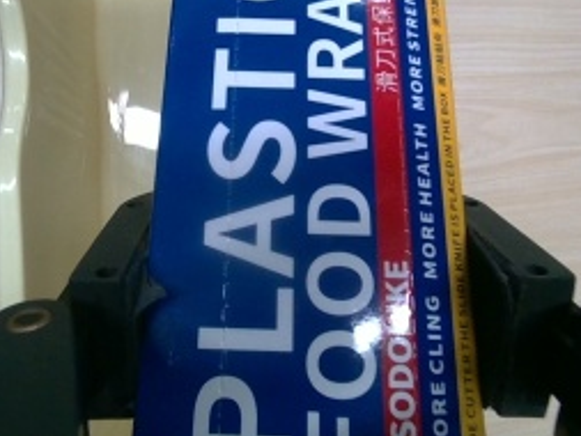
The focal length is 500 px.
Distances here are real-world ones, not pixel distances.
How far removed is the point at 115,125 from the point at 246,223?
27.0 centimetres

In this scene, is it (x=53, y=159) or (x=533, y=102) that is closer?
(x=53, y=159)

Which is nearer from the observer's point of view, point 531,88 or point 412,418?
point 412,418

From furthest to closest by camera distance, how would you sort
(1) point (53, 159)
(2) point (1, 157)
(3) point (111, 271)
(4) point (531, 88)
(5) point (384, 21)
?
(4) point (531, 88) → (1) point (53, 159) → (2) point (1, 157) → (5) point (384, 21) → (3) point (111, 271)

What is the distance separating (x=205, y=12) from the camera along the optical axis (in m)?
0.094

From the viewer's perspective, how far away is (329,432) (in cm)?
7.8

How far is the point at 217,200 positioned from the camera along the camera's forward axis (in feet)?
0.280

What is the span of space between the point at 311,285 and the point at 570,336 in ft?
0.124

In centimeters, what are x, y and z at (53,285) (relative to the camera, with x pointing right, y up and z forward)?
(-10.5, -3.0, 21.4)

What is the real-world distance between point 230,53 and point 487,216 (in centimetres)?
5.6

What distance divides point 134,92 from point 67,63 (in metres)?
0.077

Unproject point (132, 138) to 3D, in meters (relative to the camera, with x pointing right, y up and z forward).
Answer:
(-0.107, 0.053, 0.327)

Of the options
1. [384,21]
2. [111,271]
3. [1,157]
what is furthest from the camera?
[1,157]

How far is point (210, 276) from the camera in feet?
0.269

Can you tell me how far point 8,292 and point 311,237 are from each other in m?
0.142

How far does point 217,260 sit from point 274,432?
0.092ft

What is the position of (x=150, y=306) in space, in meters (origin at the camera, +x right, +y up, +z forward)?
(-0.023, -0.014, 0.080)

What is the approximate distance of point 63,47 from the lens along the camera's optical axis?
0.795 feet

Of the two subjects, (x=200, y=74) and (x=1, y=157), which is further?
(x=1, y=157)

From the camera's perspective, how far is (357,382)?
8.0 centimetres

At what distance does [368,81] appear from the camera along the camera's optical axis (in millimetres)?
93

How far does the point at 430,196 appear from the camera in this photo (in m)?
0.089

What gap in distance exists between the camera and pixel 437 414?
80mm
